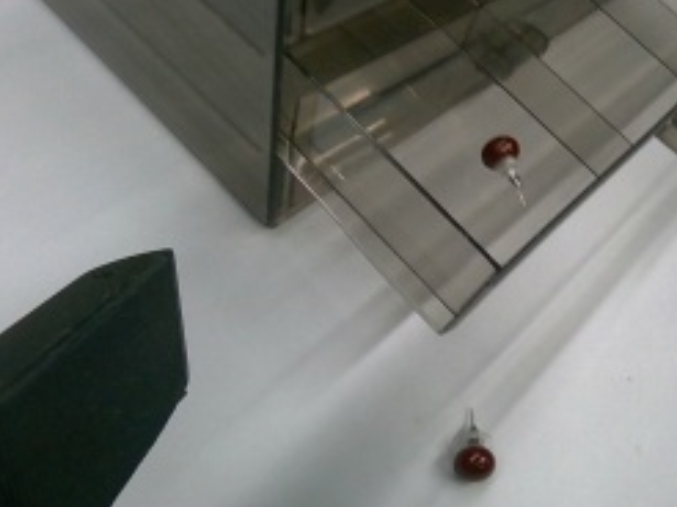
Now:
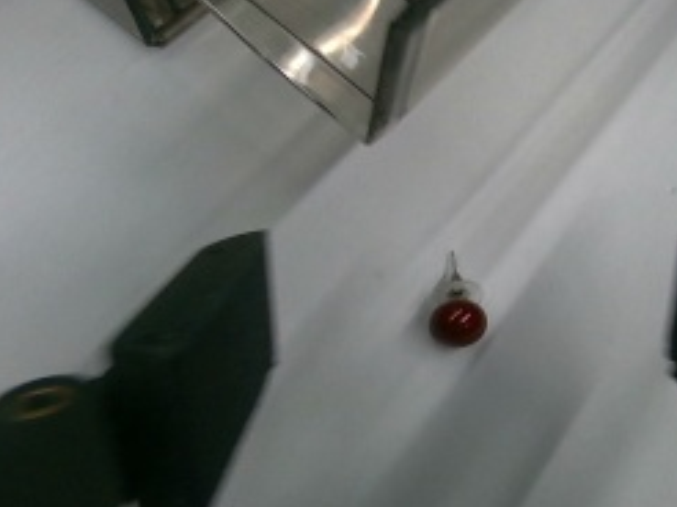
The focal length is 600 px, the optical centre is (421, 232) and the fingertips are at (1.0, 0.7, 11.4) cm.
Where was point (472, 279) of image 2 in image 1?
[485, 431]
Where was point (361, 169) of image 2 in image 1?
[410, 338]
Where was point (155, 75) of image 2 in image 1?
[264, 249]
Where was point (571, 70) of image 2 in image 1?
[560, 280]
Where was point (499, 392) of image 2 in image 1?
out of view
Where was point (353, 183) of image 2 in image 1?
[402, 348]
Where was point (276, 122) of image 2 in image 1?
[351, 295]
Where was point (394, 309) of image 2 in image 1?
[426, 448]
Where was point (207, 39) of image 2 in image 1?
[309, 225]
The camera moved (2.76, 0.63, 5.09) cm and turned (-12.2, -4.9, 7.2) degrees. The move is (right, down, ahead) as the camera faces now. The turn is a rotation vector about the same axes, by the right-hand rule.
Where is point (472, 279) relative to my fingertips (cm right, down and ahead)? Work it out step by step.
Match in image 1: (485, 431)
Lens distortion: small
With the camera's turn undone = (485, 431) rotated by (12.2, 4.9, -7.2) degrees = (549, 286)
Disparity in x = 549 - 472 = 77 px
Pixels from centre = 549 - 421 = 128 px
Depth = (focal length * move right - pixels from centre * move ahead) / disparity = (600 * 2.76 - 128 * 5.09) / 77 = (1656 - 651.52) / 77 = 1004.48 / 77 = 13.0 cm
Right of the camera = (x - centre x) * depth / focal length = (472 - 421) * 13.0 / 600 = 1.1 cm
Down from the camera = (y - centre y) * depth / focal length = (279 - 232) * 13.0 / 600 = 1.0 cm
Offset = (right, down, depth) - fingertips = (1.1, 1.0, 13.0) - (1.0, 0.7, 11.4) = (0.1, 0.3, 1.6) cm
Between the fingers? no
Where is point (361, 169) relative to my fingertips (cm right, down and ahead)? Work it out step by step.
Match in image 1: (410, 338)
Lens distortion: small
With the camera's turn undone = (410, 338) rotated by (12.2, 4.9, -7.2) degrees = (466, 207)
Disparity in x = 466 - 361 = 105 px
Pixels from centre = 466 - 421 = 45 px
Depth = (focal length * move right - pixels from centre * move ahead) / disparity = (600 * 2.76 - 45 * 5.09) / 105 = (1656 - 229.05) / 105 = 1426.95 / 105 = 13.6 cm
Right of the camera = (x - centre x) * depth / focal length = (361 - 421) * 13.6 / 600 = -1.4 cm
Down from the camera = (y - centre y) * depth / focal length = (169 - 232) * 13.6 / 600 = -1.4 cm
Offset = (right, down, depth) - fingertips = (-1.4, -1.4, 13.6) - (1.0, 0.7, 11.4) = (-2.4, -2.1, 2.2) cm
Between the fingers? no
